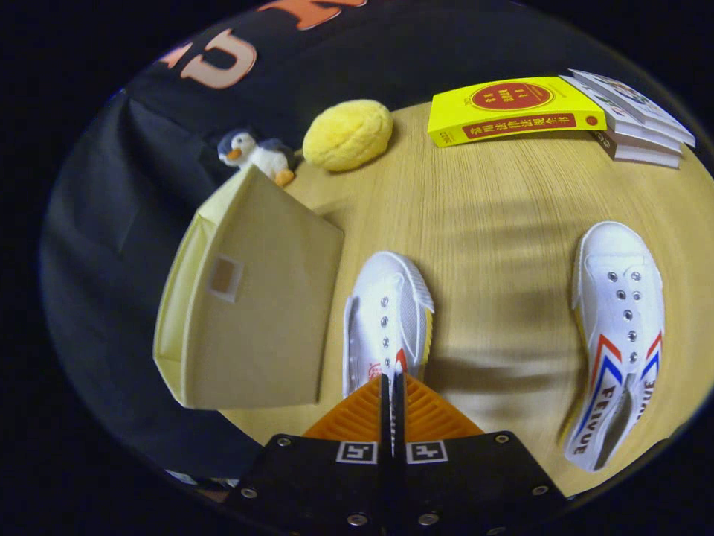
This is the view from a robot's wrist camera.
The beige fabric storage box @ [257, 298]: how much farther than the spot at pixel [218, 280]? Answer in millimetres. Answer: roughly 32 mm
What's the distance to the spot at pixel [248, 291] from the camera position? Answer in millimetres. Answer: roughly 210 mm
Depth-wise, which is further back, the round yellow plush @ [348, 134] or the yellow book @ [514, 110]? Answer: the round yellow plush
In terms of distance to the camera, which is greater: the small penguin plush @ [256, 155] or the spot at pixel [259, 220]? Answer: the small penguin plush @ [256, 155]
